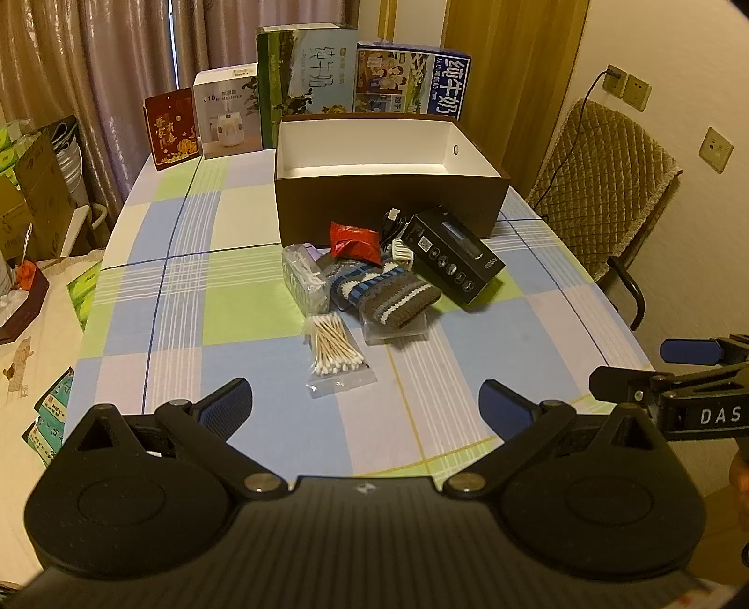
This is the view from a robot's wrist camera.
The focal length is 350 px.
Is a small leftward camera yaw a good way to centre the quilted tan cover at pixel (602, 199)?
no
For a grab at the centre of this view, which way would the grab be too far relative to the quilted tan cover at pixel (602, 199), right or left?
left
